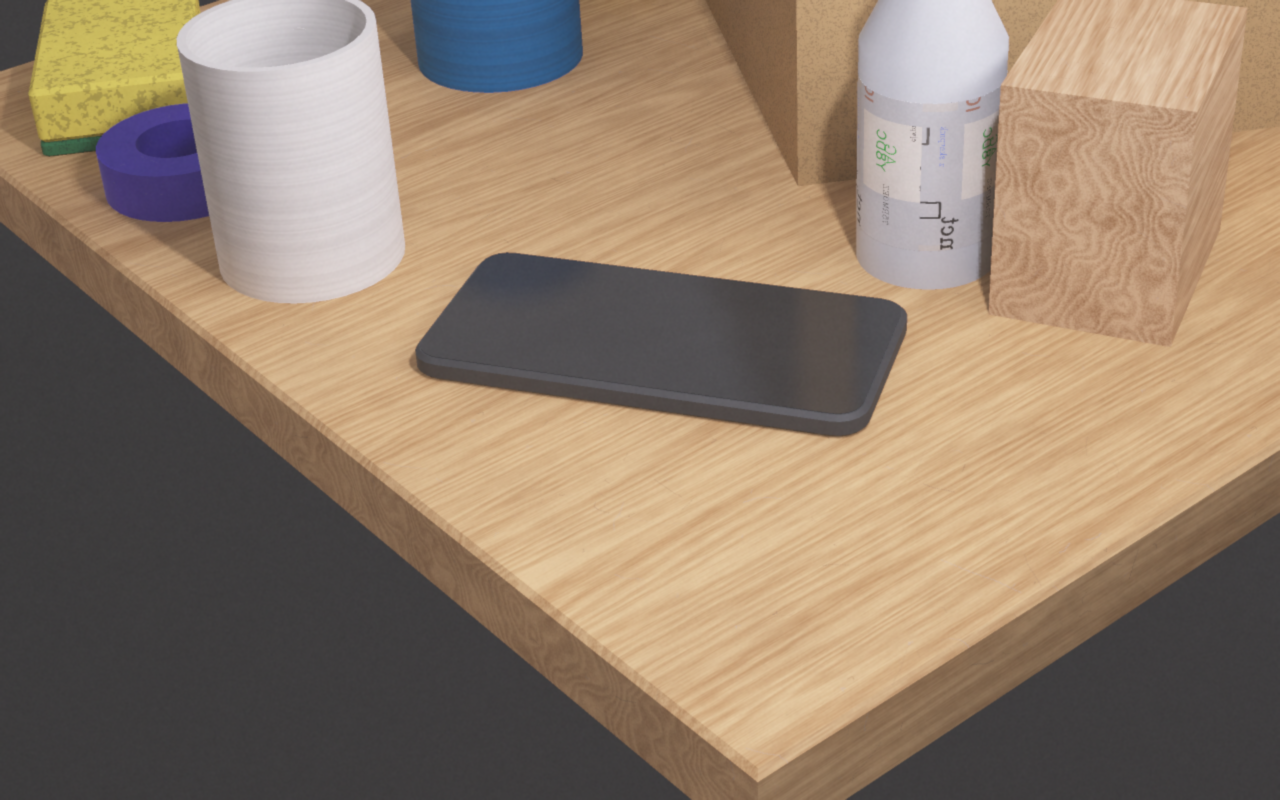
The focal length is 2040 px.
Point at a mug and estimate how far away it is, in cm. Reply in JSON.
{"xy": [294, 146], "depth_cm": 67.1}
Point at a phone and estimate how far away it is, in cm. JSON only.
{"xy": [668, 342], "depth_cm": 65.6}
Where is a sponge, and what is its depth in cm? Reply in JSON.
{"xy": [104, 67], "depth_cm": 80.6}
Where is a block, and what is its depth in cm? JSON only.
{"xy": [1114, 164], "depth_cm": 62.7}
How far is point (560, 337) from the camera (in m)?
0.661
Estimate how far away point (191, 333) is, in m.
0.699
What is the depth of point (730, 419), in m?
0.629
